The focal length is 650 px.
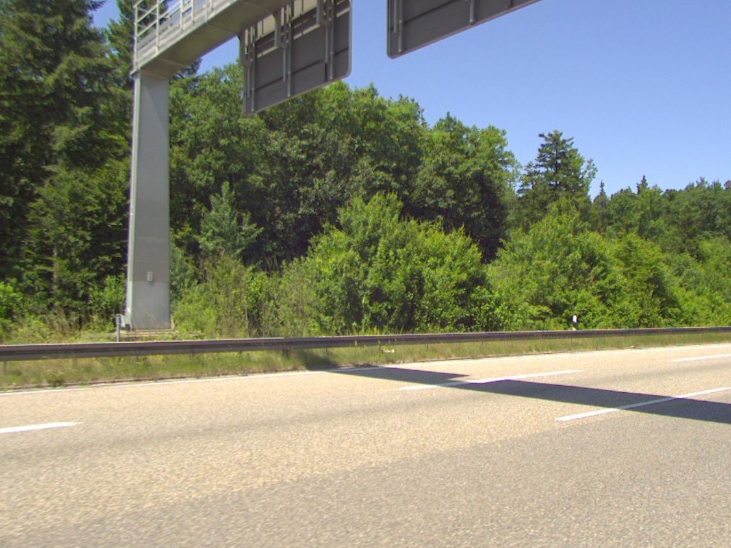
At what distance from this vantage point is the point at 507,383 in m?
13.0

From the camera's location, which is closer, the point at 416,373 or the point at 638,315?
the point at 416,373

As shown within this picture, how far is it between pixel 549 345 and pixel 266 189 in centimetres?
3234

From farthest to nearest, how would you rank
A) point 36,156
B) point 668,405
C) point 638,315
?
point 36,156 → point 638,315 → point 668,405

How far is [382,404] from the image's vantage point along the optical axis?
994cm

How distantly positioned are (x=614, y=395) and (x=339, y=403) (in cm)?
485

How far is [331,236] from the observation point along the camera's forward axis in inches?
1108

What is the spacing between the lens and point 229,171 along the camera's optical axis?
43.7 metres

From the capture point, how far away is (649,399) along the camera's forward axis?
10.6 metres

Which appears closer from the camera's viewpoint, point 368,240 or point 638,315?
point 368,240

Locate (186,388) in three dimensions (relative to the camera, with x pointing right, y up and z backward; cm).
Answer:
(-335, -208, -1205)

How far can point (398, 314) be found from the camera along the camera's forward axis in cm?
2423

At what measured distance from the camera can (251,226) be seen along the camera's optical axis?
4743cm

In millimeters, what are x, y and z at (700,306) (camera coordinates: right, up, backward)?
(20252, -1931, -38997)

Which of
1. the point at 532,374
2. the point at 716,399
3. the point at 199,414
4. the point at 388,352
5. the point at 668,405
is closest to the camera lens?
the point at 199,414

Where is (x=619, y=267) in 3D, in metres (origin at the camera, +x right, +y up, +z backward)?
(13.90, 0.36, -35.38)

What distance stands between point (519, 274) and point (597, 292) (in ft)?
15.0

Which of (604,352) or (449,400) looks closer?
(449,400)

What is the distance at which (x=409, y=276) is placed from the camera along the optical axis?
2490 cm

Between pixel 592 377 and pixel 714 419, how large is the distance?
5.47m

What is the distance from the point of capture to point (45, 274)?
38.8 metres

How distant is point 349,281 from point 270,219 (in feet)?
91.4

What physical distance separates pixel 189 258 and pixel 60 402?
3069 cm
